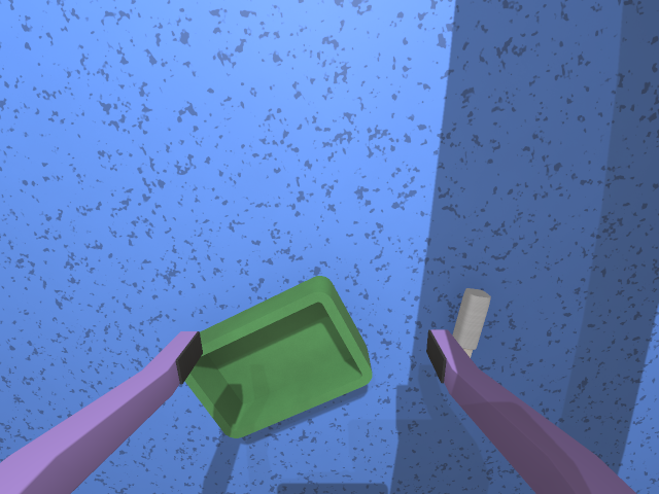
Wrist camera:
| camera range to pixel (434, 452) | 25.2 centimeters. |
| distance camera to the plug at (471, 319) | 20.3 centimeters. |
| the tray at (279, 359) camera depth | 22.5 centimeters. |
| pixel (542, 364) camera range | 22.9 centimeters. |
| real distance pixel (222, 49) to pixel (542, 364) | 30.6 centimeters. |
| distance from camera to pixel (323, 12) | 16.8 centimeters. |
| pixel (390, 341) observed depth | 22.4 centimeters. |
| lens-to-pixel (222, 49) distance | 17.3 centimeters. |
